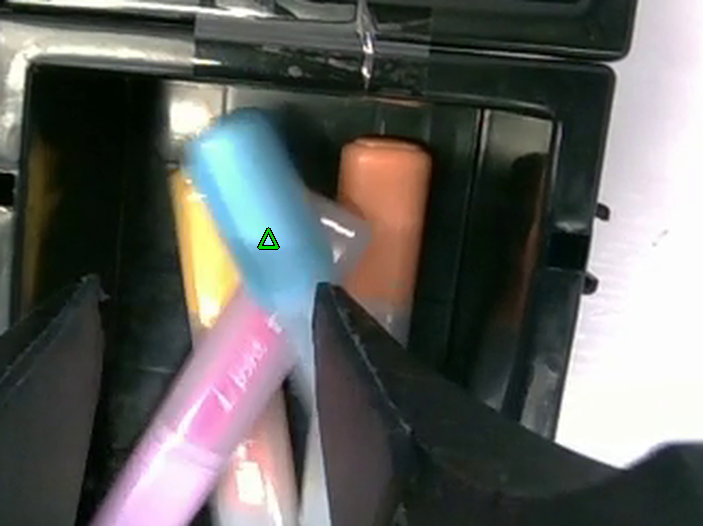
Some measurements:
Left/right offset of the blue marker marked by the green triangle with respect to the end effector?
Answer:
right: 1.3 cm
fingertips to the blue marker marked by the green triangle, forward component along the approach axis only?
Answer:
3.7 cm
